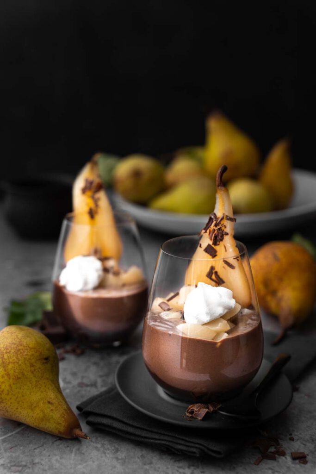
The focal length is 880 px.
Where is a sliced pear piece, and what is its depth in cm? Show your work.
Position in the image: (220, 250)
Edge pixels: (219, 169), (243, 307)
Size in pixels = sqrt((243 - 219)**2 + (307 - 169)**2) = 140 px
Physical size ~ 10.1 cm
Distance = focal length * physical size / size in pixels = 880 * 10.1 / 140 = 63.5 cm
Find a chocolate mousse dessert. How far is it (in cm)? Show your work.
Position in the image: (207, 318)
Edge pixels: (194, 401), (226, 168)
Size in pixels = sqrt((226 - 194)**2 + (401 - 168)**2) = 235 px
Physical size ~ 16.9 cm
Distance = focal length * physical size / size in pixels = 880 * 16.9 / 235 = 63.3 cm
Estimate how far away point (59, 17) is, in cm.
152.1
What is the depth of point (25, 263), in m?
1.03
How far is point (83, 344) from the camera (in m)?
0.78
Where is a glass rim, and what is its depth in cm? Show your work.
Position in the image: (201, 259)
Edge pixels: (160, 247), (246, 253)
Size in pixels = sqrt((246 - 160)**2 + (253 - 247)**2) = 86 px
Physical size ~ 6.4 cm
Distance = focal length * physical size / size in pixels = 880 * 6.4 / 86 = 65.5 cm
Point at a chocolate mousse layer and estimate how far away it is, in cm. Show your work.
Position in the image: (202, 358)
Edge pixels: (143, 358), (262, 357)
Size in pixels = sqrt((262 - 143)**2 + (358 - 357)**2) = 119 px
Physical size ~ 8.5 cm
Distance = focal length * physical size / size in pixels = 880 * 8.5 / 119 = 62.9 cm
